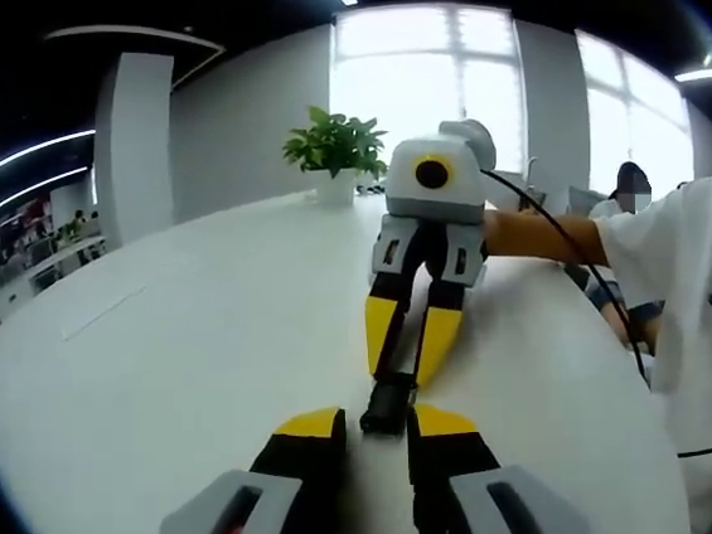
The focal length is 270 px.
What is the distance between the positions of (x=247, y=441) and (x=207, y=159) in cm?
348.7

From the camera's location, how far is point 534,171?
71.76 inches

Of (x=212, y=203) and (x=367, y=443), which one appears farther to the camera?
(x=212, y=203)

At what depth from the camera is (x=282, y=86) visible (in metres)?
2.21

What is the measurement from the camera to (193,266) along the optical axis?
1.201 ft

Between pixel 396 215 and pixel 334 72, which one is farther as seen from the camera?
pixel 334 72

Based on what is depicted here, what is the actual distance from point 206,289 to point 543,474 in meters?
0.35

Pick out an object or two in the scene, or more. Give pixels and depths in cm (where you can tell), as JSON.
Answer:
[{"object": "potted plant", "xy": [338, 151], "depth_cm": 84.2}, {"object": "black plastic buckle", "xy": [388, 404], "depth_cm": 11.7}, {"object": "white table", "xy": [179, 346], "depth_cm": 18.0}, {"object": "white shirt", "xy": [696, 260]}]

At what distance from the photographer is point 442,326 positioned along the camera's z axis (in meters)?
0.15

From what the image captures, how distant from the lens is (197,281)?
1.020 ft

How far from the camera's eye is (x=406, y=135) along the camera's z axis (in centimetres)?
216.1

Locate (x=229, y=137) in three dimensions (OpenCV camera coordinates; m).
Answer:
(-1.445, -1.497, 2.563)

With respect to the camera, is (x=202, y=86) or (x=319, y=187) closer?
(x=319, y=187)

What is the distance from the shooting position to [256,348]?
18.3cm

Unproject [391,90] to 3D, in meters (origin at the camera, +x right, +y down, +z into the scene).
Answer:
(0.302, -1.628, 2.041)

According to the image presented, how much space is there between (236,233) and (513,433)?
59.6cm

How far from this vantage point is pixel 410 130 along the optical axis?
2.14m

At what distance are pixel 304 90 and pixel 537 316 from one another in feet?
9.05
